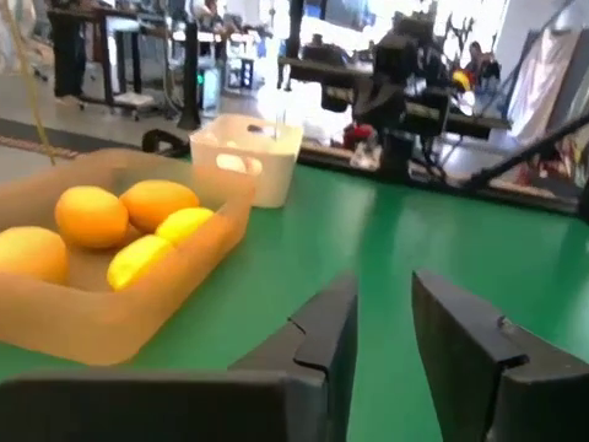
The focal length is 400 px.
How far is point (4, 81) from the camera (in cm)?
465.2
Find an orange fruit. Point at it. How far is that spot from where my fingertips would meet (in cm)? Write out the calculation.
Where the fingertips would meet: at (384, 295), depth ≈ 11.0 cm
Orange fruit: at (92, 216), depth ≈ 37.0 cm
Forward = object depth − fingertip depth = 37.0 − 11.0 = 26.0 cm
Right of the fingertips ≈ -24.9 cm
Down from the fingertips ≈ -2.7 cm
Distance = √(forward² + right² + down²) = √(26.0² + (-24.9)² + (-2.7)²) = 36.1 cm
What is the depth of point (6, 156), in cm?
279.7
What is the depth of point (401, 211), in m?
0.621
